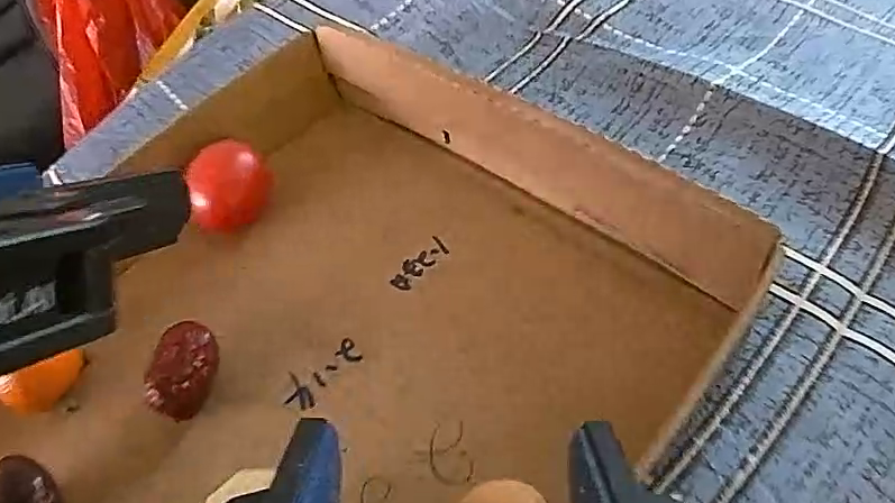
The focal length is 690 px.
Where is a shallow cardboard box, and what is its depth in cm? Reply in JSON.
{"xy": [545, 151], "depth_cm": 21.4}
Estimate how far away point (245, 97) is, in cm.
26.3
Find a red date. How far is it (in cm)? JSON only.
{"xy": [182, 369], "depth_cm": 19.4}
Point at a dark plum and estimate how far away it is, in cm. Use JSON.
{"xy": [19, 499], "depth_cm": 17.1}
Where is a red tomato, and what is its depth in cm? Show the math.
Location: (227, 184)
Opposite edges: (223, 140), (236, 232)
Apparent size = sqrt((236 - 223)**2 + (232 - 140)**2) = 93 px
Physical size ~ 3.4 cm
Depth = focal length * physical size / apparent size = 690 * 3.4 / 93 = 25.2 cm
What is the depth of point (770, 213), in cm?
21.0
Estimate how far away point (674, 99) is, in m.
0.247
